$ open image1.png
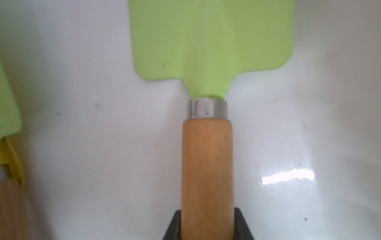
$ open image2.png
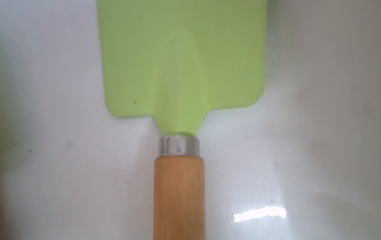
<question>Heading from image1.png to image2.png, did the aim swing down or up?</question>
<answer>up</answer>
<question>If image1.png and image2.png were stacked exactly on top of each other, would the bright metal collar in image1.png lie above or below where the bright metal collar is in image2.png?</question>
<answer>above</answer>
